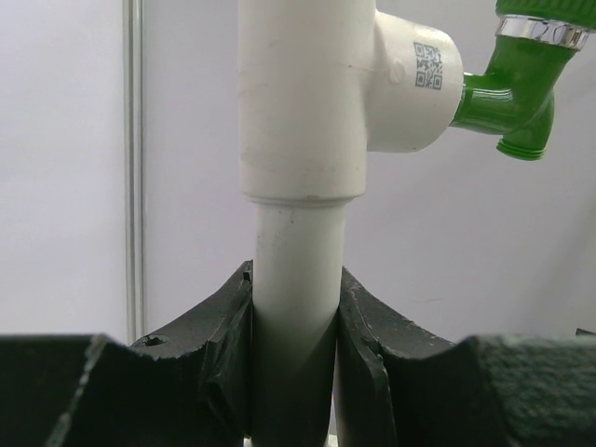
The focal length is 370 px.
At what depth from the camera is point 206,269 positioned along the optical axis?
75.9 centimetres

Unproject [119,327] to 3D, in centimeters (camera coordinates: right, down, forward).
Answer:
(-36.5, 20.8, 81.9)

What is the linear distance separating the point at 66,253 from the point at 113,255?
115 millimetres

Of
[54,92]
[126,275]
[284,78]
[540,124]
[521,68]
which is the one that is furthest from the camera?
[126,275]

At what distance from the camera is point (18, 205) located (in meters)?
0.549

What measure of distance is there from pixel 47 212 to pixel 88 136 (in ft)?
0.477

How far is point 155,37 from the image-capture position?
65.6 cm

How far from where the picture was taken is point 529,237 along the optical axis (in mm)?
631

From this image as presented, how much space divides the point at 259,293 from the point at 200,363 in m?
0.041

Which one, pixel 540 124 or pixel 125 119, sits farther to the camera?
pixel 125 119

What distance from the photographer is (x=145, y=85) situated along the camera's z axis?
0.679m

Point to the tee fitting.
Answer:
(400, 84)

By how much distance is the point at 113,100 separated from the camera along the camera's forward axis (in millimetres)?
681

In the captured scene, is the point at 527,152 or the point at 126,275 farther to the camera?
the point at 126,275

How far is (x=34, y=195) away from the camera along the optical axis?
0.572 metres

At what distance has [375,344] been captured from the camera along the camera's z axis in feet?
0.242

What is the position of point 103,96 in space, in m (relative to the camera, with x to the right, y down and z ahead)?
(-0.322, -0.236, 0.660)

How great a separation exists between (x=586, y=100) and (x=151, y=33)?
723 millimetres
